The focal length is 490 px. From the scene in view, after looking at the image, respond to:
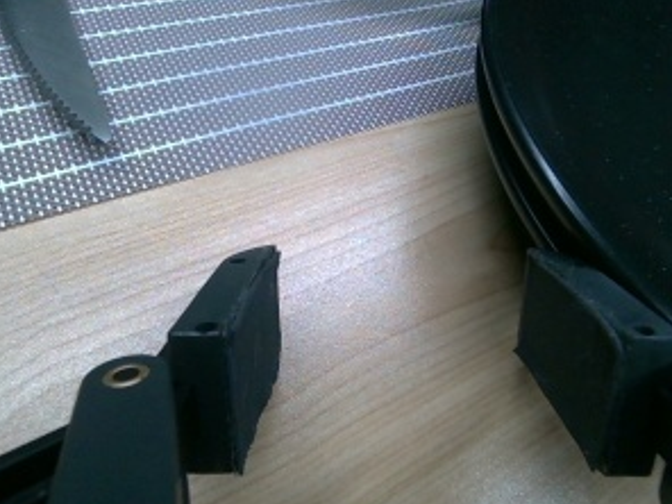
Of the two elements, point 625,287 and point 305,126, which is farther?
point 305,126

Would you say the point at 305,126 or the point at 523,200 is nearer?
the point at 523,200

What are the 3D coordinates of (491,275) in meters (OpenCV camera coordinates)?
(0.041, 0.006, 0.128)

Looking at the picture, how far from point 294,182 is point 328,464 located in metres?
0.072

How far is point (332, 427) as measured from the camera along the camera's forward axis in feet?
0.332

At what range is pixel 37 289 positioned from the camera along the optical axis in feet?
0.353

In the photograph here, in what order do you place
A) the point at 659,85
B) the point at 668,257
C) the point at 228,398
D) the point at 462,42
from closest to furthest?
the point at 228,398, the point at 668,257, the point at 659,85, the point at 462,42

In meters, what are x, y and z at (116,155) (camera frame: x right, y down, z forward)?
(-0.056, -0.025, 0.129)

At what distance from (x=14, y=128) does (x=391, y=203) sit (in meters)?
0.099

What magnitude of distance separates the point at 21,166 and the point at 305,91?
0.079m

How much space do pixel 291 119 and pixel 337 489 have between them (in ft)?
0.330

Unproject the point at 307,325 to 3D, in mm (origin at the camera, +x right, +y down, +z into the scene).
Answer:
(-6, 17, 113)

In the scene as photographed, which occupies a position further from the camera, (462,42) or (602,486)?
(462,42)

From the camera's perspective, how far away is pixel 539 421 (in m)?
0.109

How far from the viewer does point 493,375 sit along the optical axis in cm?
11.3

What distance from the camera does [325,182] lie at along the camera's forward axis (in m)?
0.136

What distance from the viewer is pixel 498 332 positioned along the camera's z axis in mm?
119

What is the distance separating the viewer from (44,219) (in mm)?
117

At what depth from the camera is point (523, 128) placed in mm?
101

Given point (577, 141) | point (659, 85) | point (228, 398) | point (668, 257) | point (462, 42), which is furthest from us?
point (462, 42)

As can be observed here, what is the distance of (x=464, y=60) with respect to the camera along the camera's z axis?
0.579 ft

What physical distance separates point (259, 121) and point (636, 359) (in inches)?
4.50

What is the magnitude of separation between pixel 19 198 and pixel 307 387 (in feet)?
0.265
